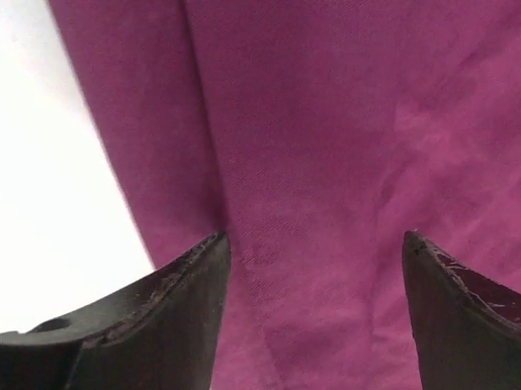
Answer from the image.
How far are the fingers' ends from the cloth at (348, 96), in cm? No need to be exact. Leave out the unit. 6
